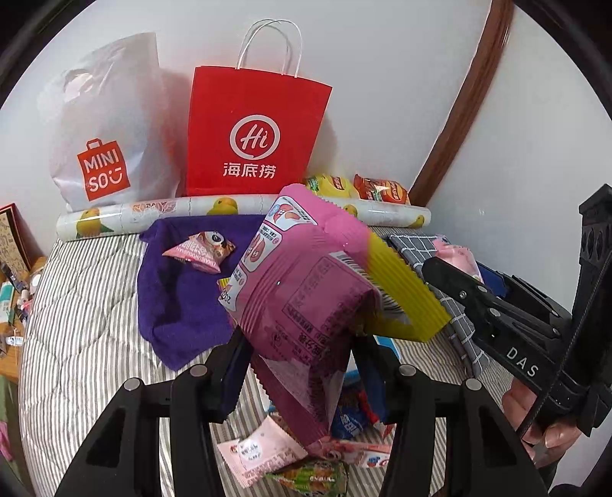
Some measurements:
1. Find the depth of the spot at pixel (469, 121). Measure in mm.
Around 472 millimetres.
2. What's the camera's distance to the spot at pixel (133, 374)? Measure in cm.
Estimated at 19.4 centimetres.
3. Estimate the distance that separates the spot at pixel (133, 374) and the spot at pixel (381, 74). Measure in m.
Roughly 0.706 metres in a straight line.
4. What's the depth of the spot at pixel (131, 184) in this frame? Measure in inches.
Somewhere near 11.3 inches.
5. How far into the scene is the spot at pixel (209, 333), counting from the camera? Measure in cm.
About 22.9 centimetres from the camera.
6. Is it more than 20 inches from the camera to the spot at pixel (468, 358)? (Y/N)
N.
